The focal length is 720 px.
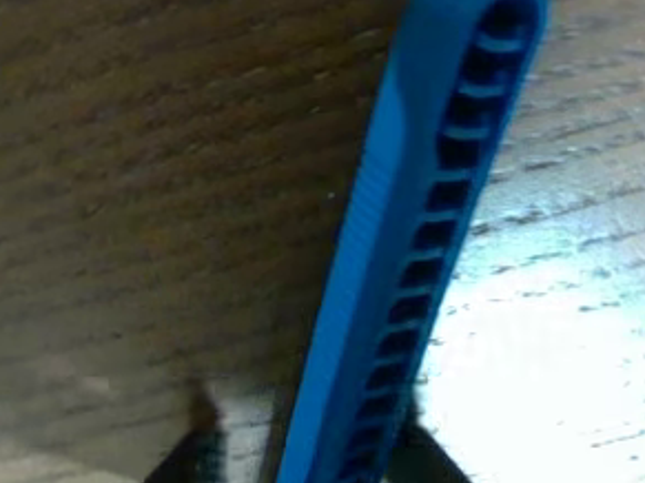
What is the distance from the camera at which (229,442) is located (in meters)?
0.09

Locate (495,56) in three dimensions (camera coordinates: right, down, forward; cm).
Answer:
(1.5, -1.7, 6.5)

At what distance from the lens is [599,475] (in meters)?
0.10

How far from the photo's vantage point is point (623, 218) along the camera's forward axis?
8.3 cm

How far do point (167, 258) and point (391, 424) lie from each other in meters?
0.03

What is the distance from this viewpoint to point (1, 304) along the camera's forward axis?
83 mm

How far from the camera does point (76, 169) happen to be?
0.08 m

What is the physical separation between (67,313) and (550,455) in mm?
66

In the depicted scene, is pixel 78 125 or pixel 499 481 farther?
pixel 499 481

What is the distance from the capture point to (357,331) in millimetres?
75

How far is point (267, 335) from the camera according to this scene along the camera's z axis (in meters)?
0.09

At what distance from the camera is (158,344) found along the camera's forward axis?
87 mm

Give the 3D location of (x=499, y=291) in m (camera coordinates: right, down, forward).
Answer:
(0.021, 0.006, 0.087)

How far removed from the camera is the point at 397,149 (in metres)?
0.07

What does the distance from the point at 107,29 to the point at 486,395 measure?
2.49 inches

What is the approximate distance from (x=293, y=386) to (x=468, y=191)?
36mm

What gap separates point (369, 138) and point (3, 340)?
50 mm

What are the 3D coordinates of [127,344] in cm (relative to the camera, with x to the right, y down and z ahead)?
(-2.4, 1.2, 8.6)

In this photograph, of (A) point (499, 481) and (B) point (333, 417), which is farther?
(A) point (499, 481)

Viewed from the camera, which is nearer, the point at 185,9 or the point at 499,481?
the point at 185,9
